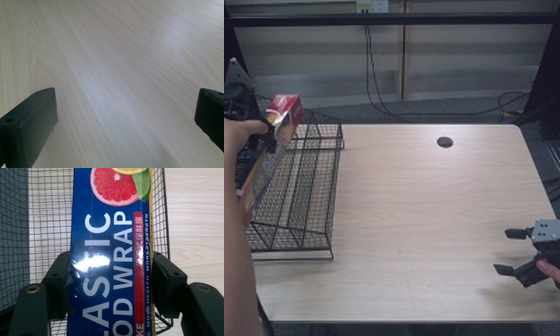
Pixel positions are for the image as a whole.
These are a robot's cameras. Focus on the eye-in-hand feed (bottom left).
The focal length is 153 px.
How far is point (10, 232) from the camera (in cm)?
85.4
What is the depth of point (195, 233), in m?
0.36
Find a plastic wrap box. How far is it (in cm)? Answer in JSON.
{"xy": [110, 255], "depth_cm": 8.3}
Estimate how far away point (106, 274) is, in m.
0.08
